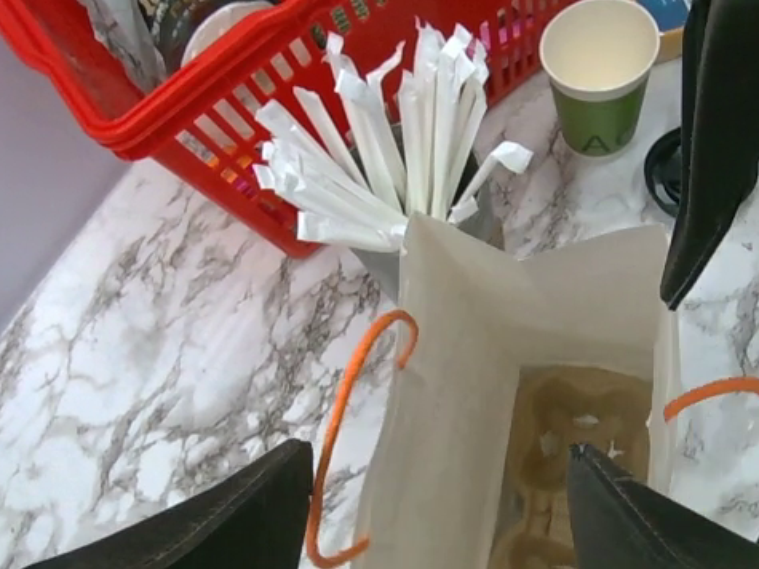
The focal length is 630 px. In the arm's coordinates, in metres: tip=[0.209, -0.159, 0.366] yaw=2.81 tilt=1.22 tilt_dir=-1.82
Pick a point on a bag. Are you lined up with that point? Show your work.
Bag: pixel (497, 315)
Spot straight below the gripper: (546, 548)
Gap right in the image ≈ -0.015 m
Gap up in the image ≈ 0.128 m
Image right, in the arm's axes = (cos(yaw), sin(yaw)) = (cos(2.81), sin(2.81)) = (-0.946, 0.326)
Image up, in the arm's axes = (-sin(yaw), cos(yaw)) = (-0.326, -0.946)
Move = gap right · image right + gap up · image up = -0.015 · (-0.946, 0.326) + 0.128 · (-0.326, -0.946) = (-0.028, -0.126) m
Target = tip + move = (0.209, -0.159) + (-0.028, -0.126) = (0.181, -0.285) m
Length of the move = √((-0.028)² + (-0.126)²) = 0.129 m
Lined up (within 0.02 m)? 0.129 ≥ 0.02, so no
